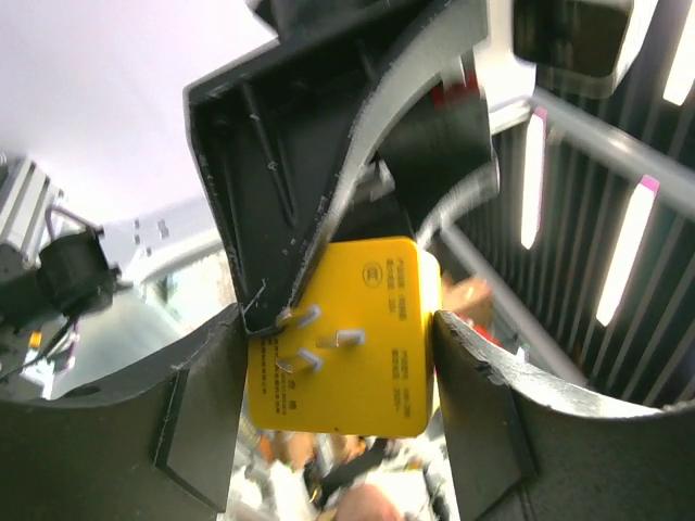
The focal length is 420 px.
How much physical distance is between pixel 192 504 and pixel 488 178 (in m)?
0.182

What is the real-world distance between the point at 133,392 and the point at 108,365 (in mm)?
663

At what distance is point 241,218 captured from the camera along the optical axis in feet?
0.450

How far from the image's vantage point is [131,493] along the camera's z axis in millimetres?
65

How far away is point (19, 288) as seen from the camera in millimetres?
455

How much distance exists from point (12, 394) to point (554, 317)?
4200 millimetres

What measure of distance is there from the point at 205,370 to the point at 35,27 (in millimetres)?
706

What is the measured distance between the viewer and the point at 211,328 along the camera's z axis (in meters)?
0.118

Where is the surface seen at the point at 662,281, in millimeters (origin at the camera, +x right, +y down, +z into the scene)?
(2150, 118, 2868)

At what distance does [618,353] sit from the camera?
355.9 cm

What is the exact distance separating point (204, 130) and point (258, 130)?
0.065ft

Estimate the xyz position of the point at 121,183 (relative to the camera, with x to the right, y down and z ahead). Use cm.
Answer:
(-41.1, -14.5, 75.8)

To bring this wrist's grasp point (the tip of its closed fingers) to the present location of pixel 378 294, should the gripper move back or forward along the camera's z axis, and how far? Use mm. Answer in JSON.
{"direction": "back", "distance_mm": 20}

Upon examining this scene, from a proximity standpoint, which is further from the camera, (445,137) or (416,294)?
(445,137)

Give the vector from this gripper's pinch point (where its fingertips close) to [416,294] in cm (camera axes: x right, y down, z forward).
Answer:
(2.2, -1.0, -2.3)

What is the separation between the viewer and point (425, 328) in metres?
0.127

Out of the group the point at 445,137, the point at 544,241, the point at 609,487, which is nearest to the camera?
the point at 609,487

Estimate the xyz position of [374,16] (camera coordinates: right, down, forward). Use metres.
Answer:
(0.007, -0.073, 0.124)

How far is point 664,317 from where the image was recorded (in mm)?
3014

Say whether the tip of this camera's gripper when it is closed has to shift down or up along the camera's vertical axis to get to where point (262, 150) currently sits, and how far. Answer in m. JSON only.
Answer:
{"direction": "up", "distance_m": 0.057}

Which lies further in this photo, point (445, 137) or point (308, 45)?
point (445, 137)

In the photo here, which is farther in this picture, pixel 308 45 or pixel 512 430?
pixel 308 45

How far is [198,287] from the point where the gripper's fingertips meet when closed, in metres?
1.031

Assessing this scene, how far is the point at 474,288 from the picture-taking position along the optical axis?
4.105 meters

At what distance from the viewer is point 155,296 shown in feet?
2.942

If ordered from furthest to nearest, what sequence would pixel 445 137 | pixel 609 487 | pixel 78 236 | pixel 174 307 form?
1. pixel 174 307
2. pixel 78 236
3. pixel 445 137
4. pixel 609 487

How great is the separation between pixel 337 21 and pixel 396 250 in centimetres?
7.2
